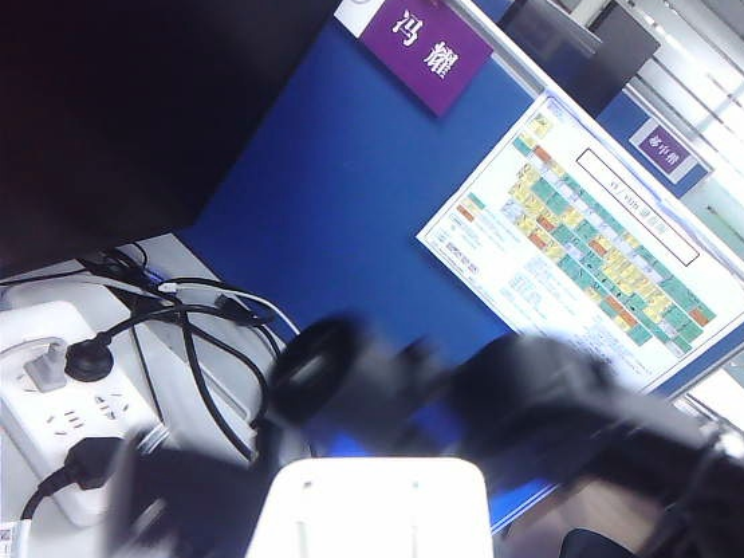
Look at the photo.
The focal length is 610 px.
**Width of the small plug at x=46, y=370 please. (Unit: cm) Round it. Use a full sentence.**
The physical width of the small plug at x=46, y=370 comes out to 3 cm.

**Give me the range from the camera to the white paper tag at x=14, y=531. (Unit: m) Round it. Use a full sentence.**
The camera is separated from the white paper tag at x=14, y=531 by 0.39 m.

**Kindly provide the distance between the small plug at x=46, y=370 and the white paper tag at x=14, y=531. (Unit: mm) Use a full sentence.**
Going straight from the small plug at x=46, y=370 to the white paper tag at x=14, y=531 covers 122 mm.

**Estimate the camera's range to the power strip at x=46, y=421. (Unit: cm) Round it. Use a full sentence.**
From the viewpoint of this photo, the power strip at x=46, y=421 is 46 cm away.

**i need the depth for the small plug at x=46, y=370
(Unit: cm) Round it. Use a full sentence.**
The small plug at x=46, y=370 has a depth from the camera of 46 cm.

